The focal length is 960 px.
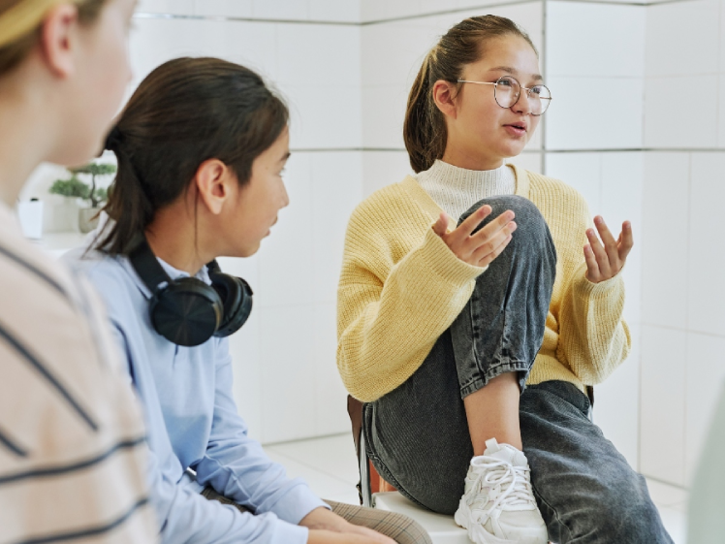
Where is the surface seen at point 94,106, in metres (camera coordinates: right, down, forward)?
(-0.21, -0.13, 0.77)

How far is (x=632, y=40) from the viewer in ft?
9.25

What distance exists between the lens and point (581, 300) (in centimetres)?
173

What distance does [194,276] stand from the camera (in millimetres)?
1348

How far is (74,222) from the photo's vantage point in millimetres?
3099

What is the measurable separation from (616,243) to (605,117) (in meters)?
1.22

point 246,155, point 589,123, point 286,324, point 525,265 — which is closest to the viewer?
point 246,155

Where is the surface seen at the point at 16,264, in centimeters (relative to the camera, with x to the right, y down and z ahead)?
(-23, -1, 65)

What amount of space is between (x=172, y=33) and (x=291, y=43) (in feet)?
1.35

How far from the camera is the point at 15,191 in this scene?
75 cm

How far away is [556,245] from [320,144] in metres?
1.69

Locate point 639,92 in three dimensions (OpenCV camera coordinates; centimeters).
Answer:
(83, -54, 286)

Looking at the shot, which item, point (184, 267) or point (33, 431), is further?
point (184, 267)

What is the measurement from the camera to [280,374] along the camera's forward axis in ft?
11.3

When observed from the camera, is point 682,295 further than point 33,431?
Yes

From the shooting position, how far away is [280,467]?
1482mm

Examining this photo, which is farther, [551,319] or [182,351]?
[551,319]

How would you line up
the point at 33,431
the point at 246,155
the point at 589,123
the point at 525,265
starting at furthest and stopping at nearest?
the point at 589,123, the point at 525,265, the point at 246,155, the point at 33,431

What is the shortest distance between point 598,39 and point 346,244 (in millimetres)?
1310

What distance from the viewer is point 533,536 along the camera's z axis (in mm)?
1467

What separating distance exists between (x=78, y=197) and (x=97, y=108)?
7.60ft

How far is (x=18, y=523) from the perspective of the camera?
64cm

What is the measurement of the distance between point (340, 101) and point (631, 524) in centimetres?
230
